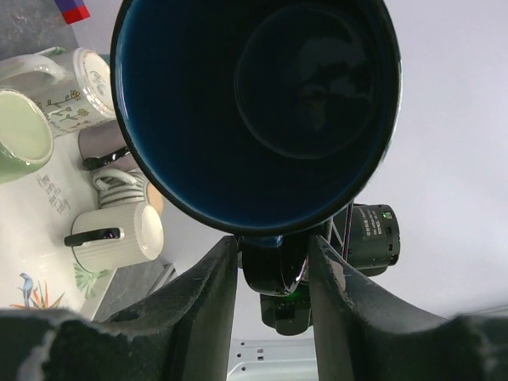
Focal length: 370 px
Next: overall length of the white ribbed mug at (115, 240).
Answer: 0.125 meters or so.
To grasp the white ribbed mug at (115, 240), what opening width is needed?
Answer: That'd be about 0.085 meters.
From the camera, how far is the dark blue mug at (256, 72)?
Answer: Estimated at 0.161 meters.
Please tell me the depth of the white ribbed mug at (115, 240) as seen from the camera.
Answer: Approximately 0.487 meters.
